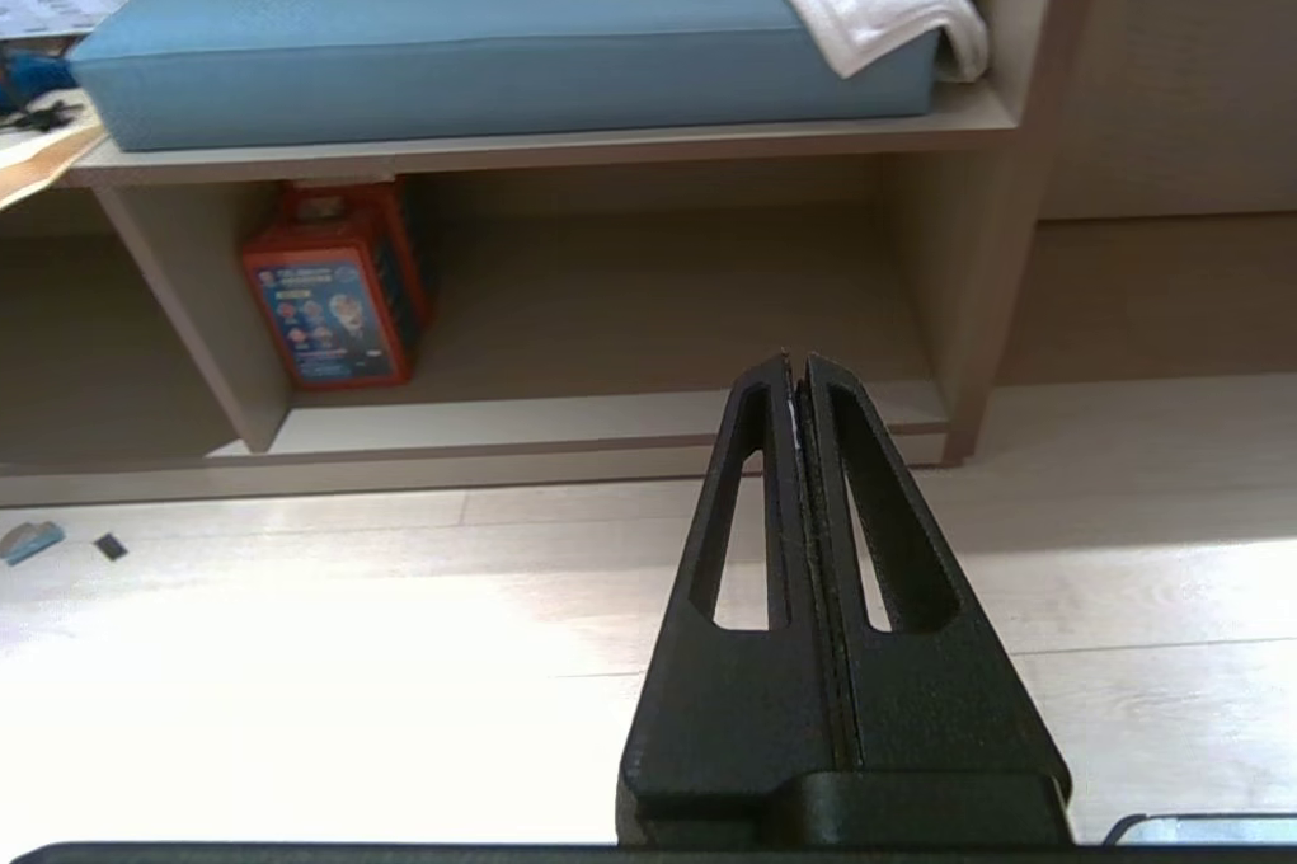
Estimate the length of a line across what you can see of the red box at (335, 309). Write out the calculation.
Actual size ≈ 19.8 cm
Edges: (308, 224), (360, 386)
Size in the image = √((360 - 308)² + (386 - 224)²) = 170 px
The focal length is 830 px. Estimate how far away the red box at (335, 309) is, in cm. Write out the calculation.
Depth = focal length · actual size / size in the image = 830 · 19.8 / 170 = 96.7 cm
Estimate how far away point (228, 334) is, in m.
0.862
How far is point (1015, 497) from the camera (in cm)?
96.2
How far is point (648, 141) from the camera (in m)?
0.707
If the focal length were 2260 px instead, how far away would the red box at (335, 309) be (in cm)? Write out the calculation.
Depth = focal length · actual size / size in the image = 2260 · 19.8 / 170 = 263.2 cm
